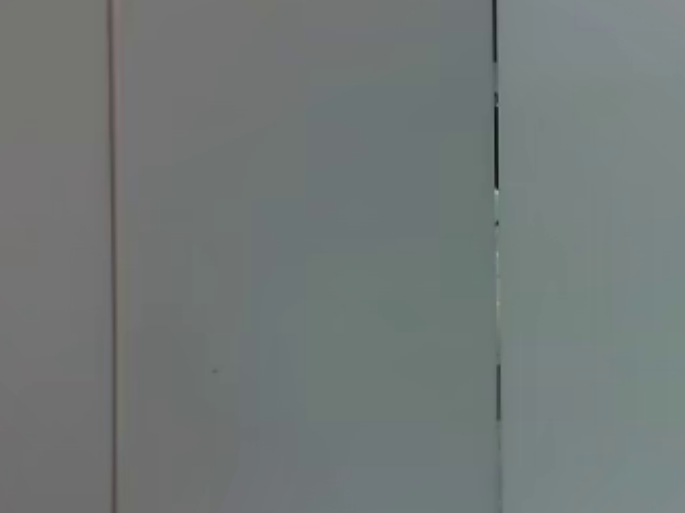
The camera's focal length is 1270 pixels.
Give me the difference in range between the spot at 380,195 and the spot at 137,380, the first being farther. Answer in cm. No need to be exact. Leave out the unit. 19
Which is closer to the camera if you compare the spot at 231,361 and the spot at 428,266? spot at 231,361
Tell me: the spot at 394,233 or the spot at 262,451, which is nearer the camera? spot at 262,451
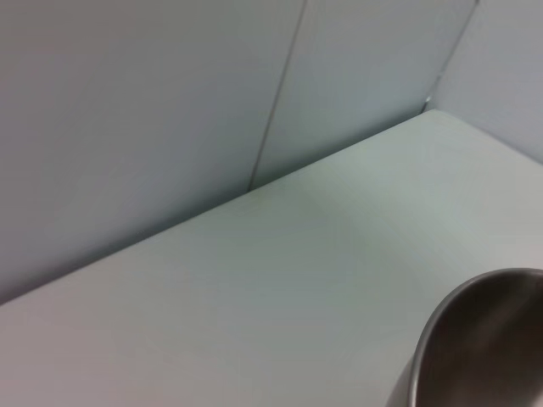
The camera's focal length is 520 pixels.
Give me the difference in range between the spot at 444,199 and the spot at 340,30, the first being farther. Answer in cm. No need to be exact. Leave out the unit. 9
Which is closer to the camera if you compare the spot at 33,40 and the spot at 73,203? spot at 33,40
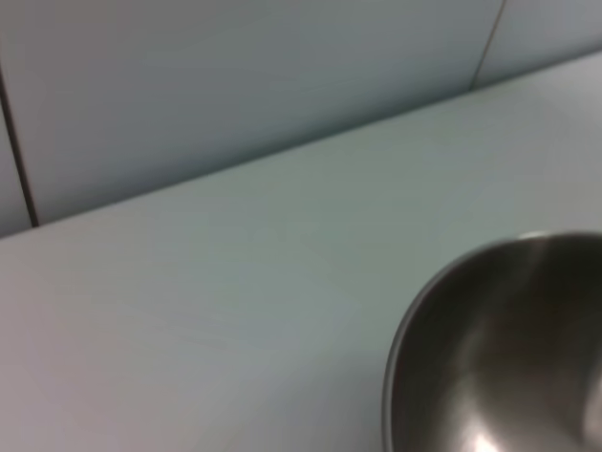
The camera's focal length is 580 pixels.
Give me the difference in range between the spot at 438,259 and the spot at 57,312, the first being farther. Answer in cm. No need to be exact. Leave out the unit. 6
Which is closer to the camera if you compare the spot at 284,73 and the spot at 74,250? spot at 74,250
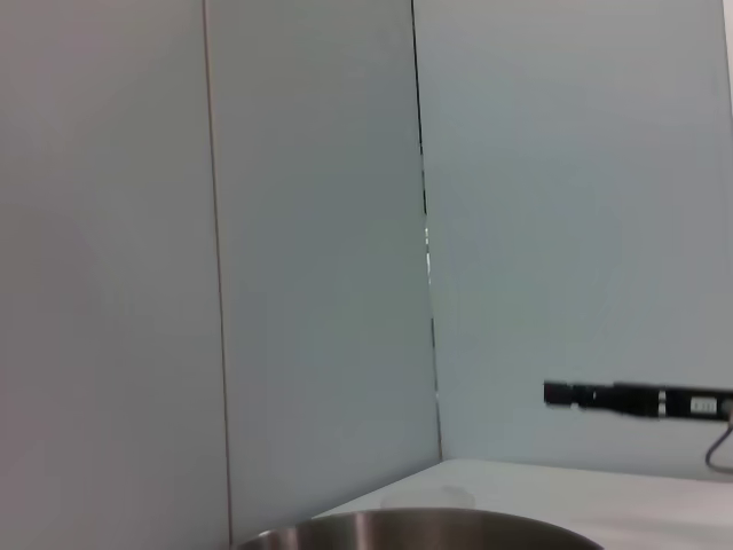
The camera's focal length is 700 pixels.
Give me the difference in range between the spot at 665,40 and the spot at 300,526, the first being farther. Answer in cm. No need to be exact. Leave out the unit. 37
Which is closer to the camera if you compare the spot at 622,265 and the spot at 444,233? spot at 622,265
